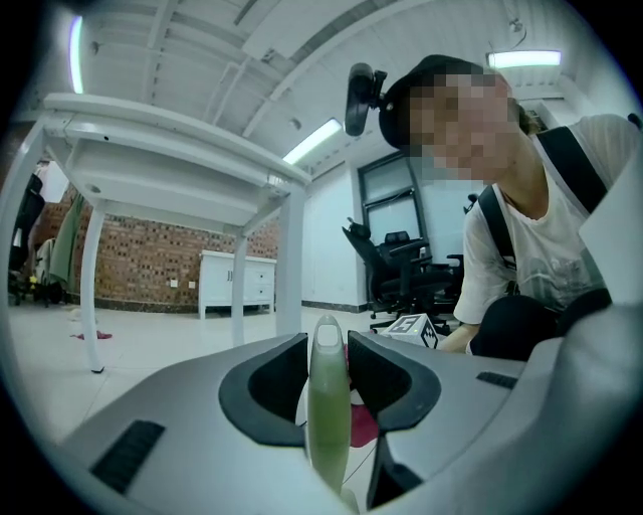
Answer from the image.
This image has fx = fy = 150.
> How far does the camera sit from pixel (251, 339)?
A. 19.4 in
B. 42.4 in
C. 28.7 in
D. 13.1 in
B.
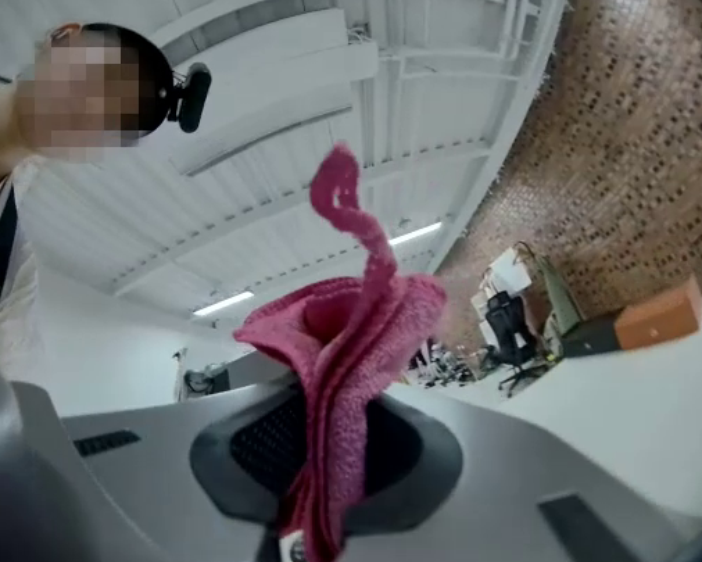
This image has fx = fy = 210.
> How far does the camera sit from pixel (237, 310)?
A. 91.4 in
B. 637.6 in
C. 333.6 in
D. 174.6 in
D.
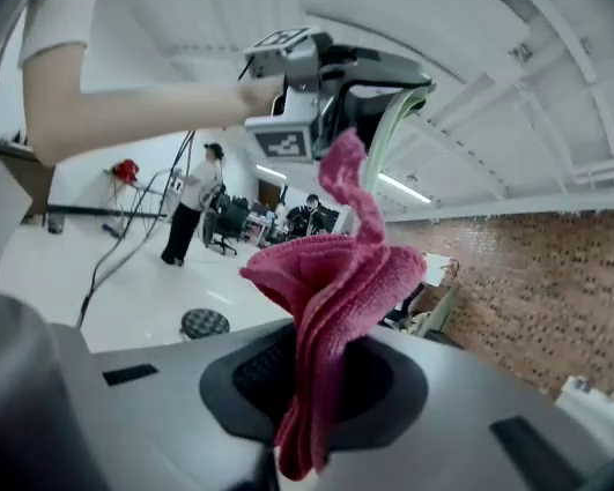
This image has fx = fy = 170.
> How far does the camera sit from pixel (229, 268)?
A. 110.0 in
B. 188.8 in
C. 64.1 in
A.
